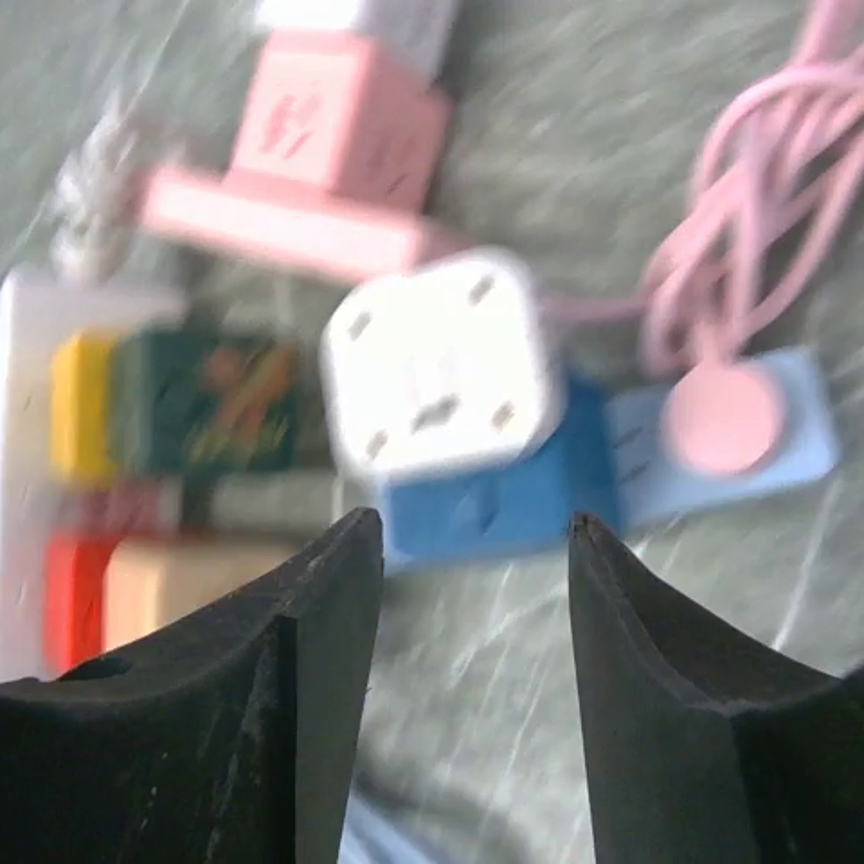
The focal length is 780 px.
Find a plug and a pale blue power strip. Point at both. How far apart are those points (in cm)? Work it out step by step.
Plug: at (438, 359), depth ≈ 22.1 cm
Pale blue power strip: at (495, 512), depth ≈ 22.8 cm
Difference across the image ≈ 4.7 cm
Depth difference = 22.8 − 22.1 = 0.7 cm
Distance = √(difference across the image² + depth difference²) = √(4.7² + 0.7²) = 4.8 cm
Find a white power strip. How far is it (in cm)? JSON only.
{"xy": [45, 310], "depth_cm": 34.7}
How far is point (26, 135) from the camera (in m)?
0.479
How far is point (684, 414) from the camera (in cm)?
25.2
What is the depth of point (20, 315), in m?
0.342
